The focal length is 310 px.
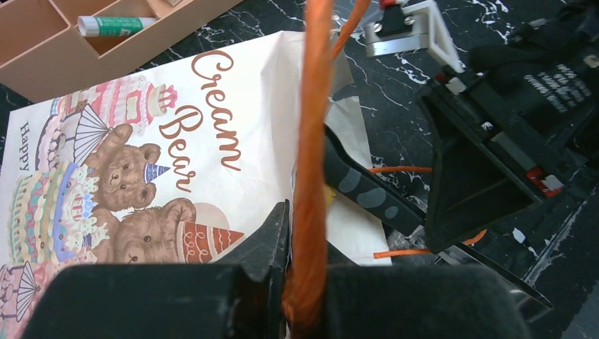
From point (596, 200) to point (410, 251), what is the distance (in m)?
0.225

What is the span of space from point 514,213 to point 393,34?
13.8 centimetres

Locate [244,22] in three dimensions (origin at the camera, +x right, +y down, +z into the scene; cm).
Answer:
(-6.4, -19.4, 39.4)

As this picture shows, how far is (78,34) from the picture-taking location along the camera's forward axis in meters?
0.296

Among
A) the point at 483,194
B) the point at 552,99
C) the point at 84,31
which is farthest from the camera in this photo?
the point at 84,31

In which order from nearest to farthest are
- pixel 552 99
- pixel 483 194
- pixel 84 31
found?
pixel 552 99 < pixel 483 194 < pixel 84 31

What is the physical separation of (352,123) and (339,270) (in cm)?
33.5

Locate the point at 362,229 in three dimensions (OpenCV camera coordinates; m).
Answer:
(0.069, 0.057, 0.305)

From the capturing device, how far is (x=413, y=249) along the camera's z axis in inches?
12.23

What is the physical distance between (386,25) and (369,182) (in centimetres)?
11.1

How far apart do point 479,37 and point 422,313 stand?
47.0 cm

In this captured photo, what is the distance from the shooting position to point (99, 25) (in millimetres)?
314

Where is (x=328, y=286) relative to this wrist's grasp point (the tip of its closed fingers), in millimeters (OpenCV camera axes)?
(6, -6, -116)

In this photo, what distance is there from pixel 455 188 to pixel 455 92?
0.220ft

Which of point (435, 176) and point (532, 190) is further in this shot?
point (435, 176)

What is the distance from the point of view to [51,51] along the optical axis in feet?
0.950

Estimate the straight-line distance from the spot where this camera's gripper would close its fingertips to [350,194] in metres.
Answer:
0.106

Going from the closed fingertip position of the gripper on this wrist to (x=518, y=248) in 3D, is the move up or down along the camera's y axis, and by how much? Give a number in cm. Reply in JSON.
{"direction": "down", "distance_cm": 6.3}

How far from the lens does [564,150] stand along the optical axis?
0.352m

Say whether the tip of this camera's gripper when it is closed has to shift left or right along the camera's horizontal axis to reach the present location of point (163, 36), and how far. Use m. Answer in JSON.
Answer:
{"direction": "left", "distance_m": 0.154}

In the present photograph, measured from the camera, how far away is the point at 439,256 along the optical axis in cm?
31.3

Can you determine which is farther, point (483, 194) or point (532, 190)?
point (483, 194)

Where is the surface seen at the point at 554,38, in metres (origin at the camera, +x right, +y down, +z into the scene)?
(0.145, -0.074, 0.167)

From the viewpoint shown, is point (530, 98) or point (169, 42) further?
point (169, 42)

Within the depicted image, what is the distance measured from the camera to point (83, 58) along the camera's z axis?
1.036ft

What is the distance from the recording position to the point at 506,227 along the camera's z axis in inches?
12.97

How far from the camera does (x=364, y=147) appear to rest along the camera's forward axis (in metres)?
0.347
